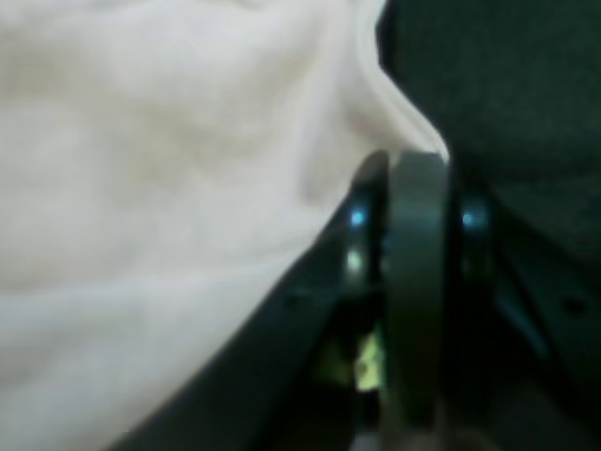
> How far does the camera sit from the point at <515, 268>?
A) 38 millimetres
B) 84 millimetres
B
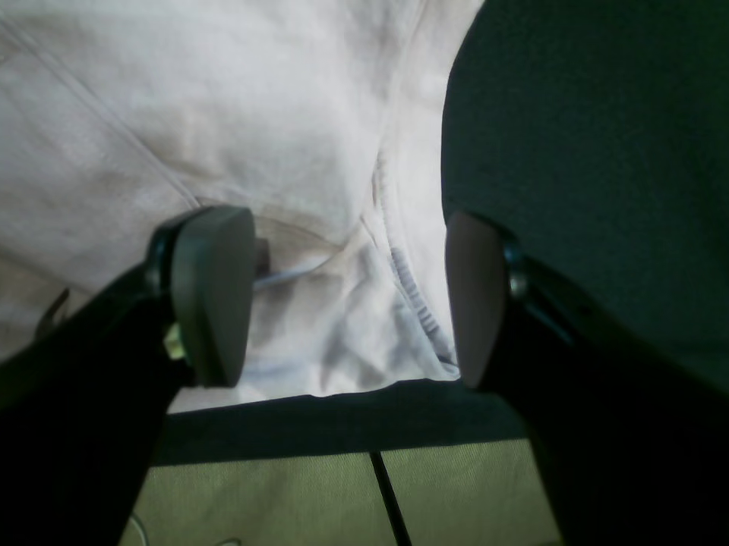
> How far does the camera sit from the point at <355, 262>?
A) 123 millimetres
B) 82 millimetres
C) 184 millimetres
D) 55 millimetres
C
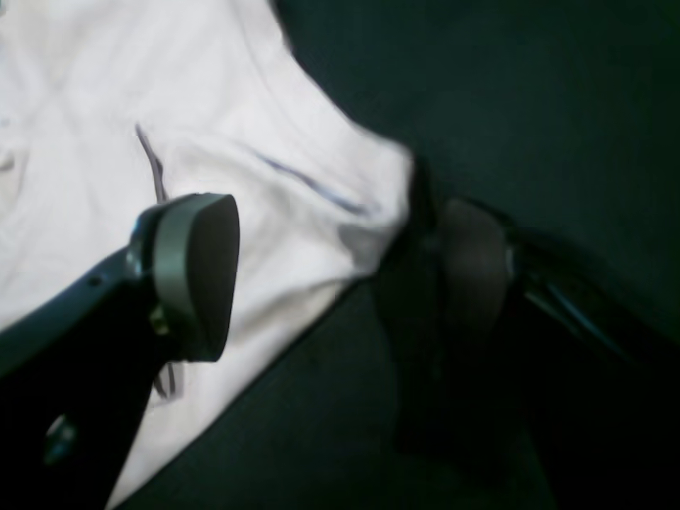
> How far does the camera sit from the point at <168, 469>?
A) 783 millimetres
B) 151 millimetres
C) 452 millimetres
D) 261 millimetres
D
